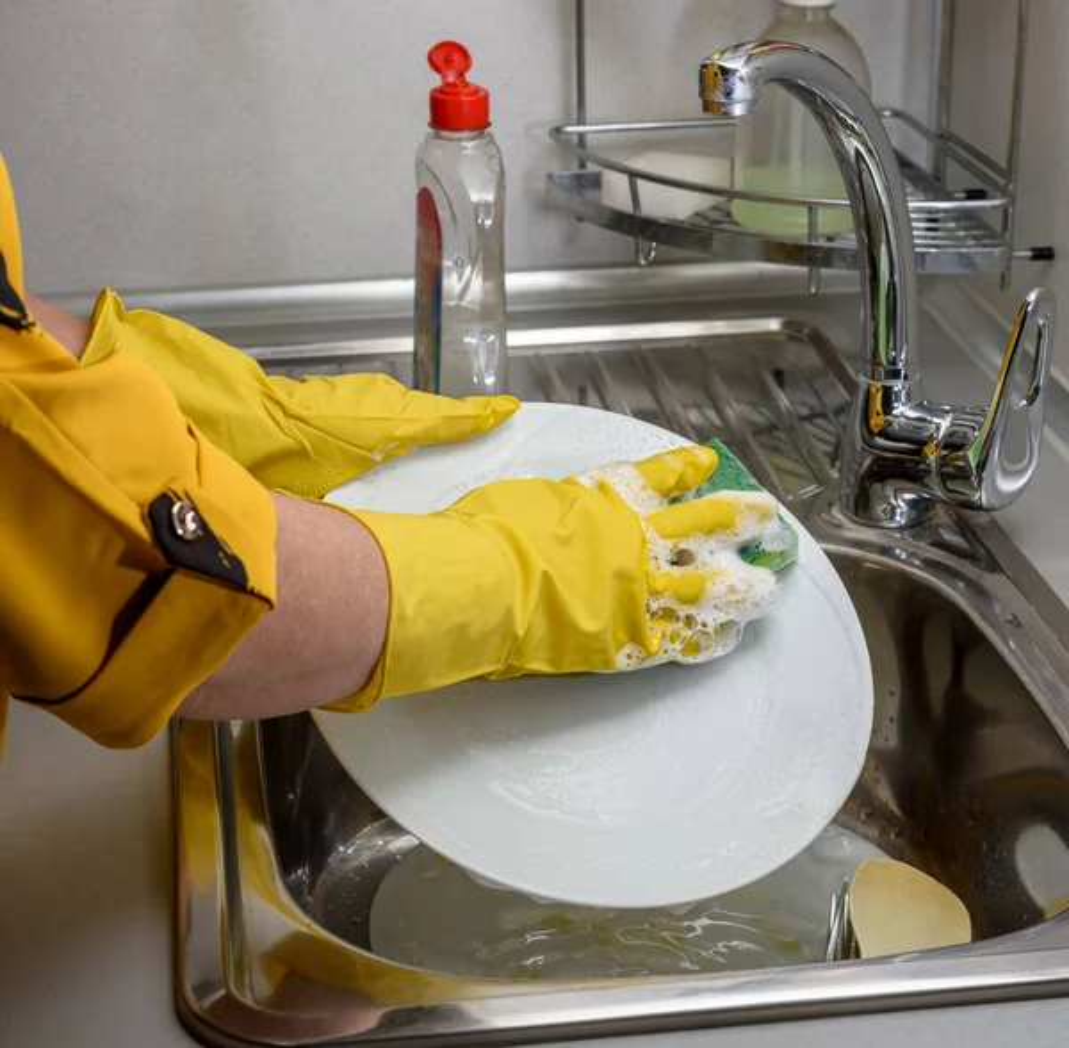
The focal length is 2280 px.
[request] I need the length of the red bottle cap.
[reply] The longest measurement of the red bottle cap is around 0.048 metres.
[request] Let's figure out how wide the white plate located at (620, 736) is.
[reply] The white plate located at (620, 736) is approximately 0.273 metres in width.
[request] Can you tell how far the white plate located at (620, 736) is from the camera?
[reply] In this image, the depth of the white plate located at (620, 736) is roughly 1.063 metres.
